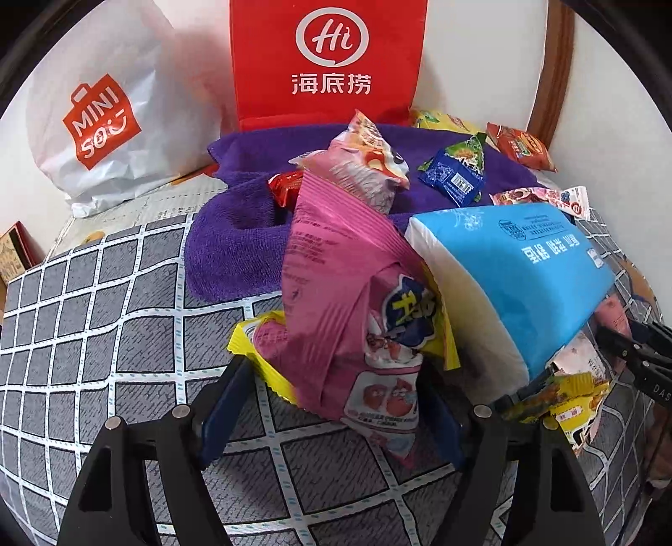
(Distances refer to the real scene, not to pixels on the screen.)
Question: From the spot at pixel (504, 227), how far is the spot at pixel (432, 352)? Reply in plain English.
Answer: Approximately 0.073 meters.

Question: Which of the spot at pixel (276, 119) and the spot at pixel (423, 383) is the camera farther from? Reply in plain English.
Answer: That's the spot at pixel (276, 119).

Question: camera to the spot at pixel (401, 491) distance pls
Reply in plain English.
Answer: 0.082 meters or so.

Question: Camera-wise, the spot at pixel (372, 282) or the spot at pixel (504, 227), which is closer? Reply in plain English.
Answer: Closer: the spot at pixel (372, 282)

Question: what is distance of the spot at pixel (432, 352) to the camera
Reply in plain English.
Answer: 0.087 meters.

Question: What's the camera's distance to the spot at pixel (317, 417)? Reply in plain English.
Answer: The depth is 0.103 meters.

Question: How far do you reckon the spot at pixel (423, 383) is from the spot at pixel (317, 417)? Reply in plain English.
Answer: Roughly 0.048 meters.

